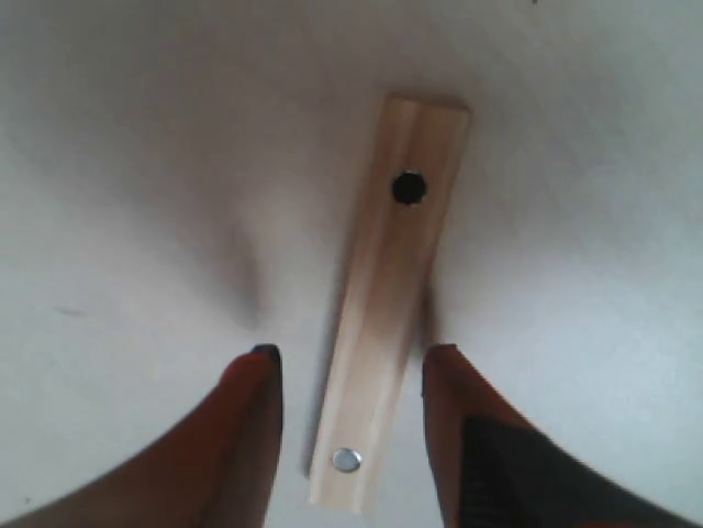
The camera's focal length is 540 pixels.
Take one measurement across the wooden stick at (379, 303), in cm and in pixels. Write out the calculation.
Real span ≈ 1.8 cm
Opposite edges: (345, 295), (418, 313)
Span in the image = √((418 − 345)² + (313 − 295)²) = 75 px
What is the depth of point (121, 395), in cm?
15.5
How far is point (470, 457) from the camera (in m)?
0.08
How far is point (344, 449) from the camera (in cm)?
14.3
